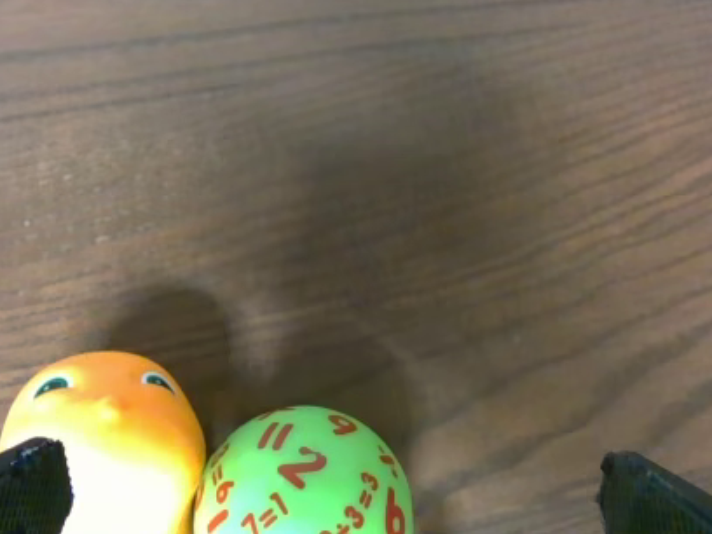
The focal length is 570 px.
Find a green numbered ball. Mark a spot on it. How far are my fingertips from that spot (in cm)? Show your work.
Where the fingertips would meet: pixel (328, 491), depth ~ 9.5 cm
Green numbered ball: pixel (302, 496), depth ~ 14.7 cm
Ahead = object depth - fingertip depth = 14.7 - 9.5 = 5.2 cm
Right of the fingertips ~ -0.7 cm
Down from the fingertips ~ 2.1 cm
Straight-line distance = sqrt(ahead**2 + right**2 + down**2) = sqrt(5.2**2 + (-0.7)**2 + 2.1**2) = 5.7 cm
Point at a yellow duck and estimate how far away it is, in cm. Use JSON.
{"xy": [103, 402], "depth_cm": 15.6}
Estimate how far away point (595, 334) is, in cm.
22.1
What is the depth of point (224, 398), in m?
0.216
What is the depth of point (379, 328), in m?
0.222
